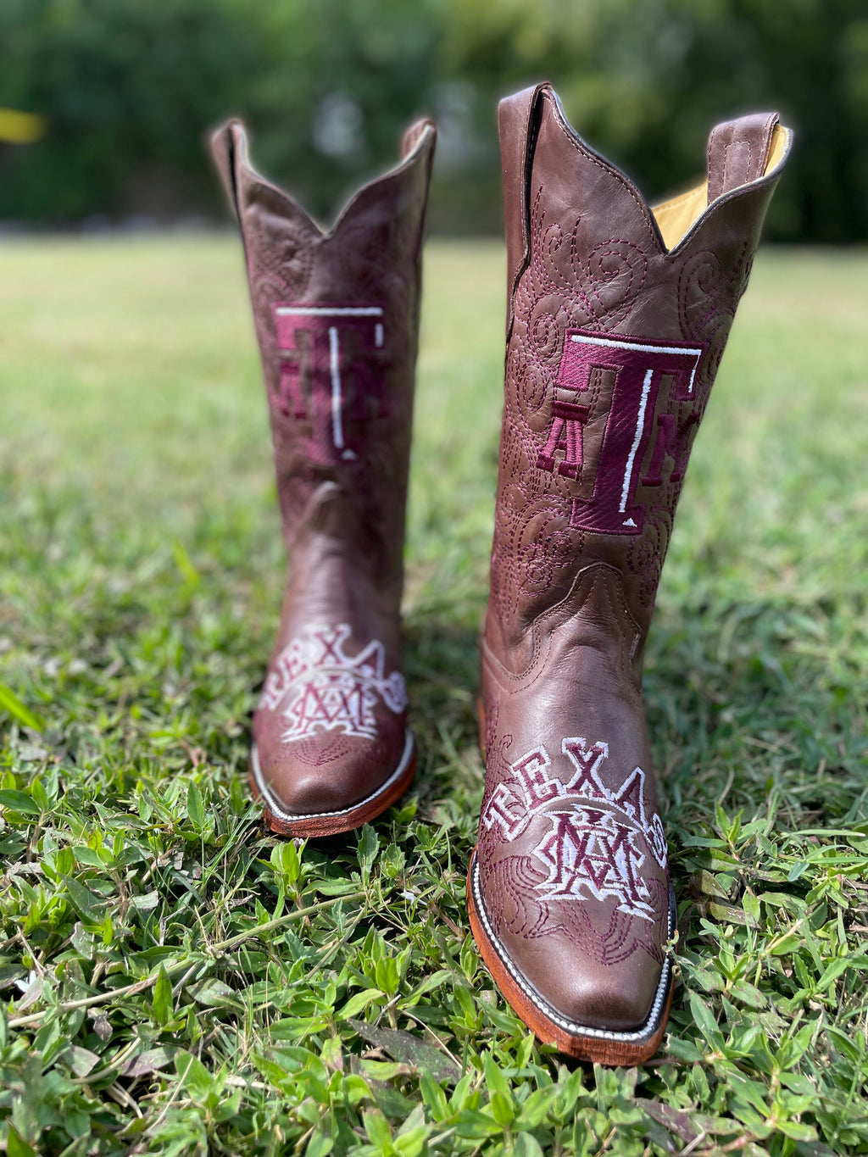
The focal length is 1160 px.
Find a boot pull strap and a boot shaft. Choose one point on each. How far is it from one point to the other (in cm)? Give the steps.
Boot pull strap: at (516, 180), depth ≈ 43.8 cm
Boot shaft: at (607, 358), depth ≈ 42.6 cm
Difference in the image plane ≈ 7.7 cm
Depth difference = 43.8 - 42.6 = 1.2 cm
Straight-line distance = √(difference in the image plane² + depth difference²) = √(7.7² + 1.2²) = 7.8 cm
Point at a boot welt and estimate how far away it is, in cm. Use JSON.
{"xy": [556, 1020], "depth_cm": 39.2}
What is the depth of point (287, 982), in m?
0.414
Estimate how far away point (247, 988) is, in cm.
41.5
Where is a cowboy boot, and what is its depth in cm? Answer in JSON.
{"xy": [592, 564], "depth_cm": 45.9}
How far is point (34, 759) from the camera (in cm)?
52.3
